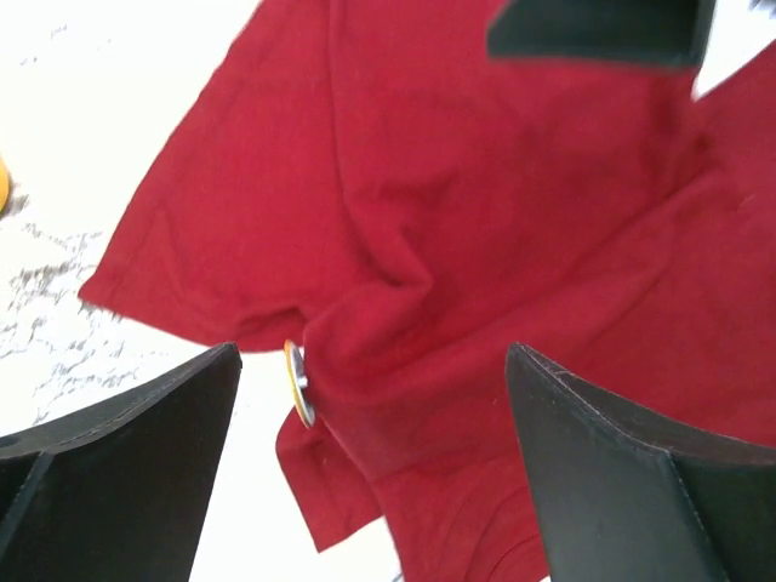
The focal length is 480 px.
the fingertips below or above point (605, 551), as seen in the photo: Above.
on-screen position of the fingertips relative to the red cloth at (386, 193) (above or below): Below.
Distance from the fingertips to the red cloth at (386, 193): 23.4 centimeters.
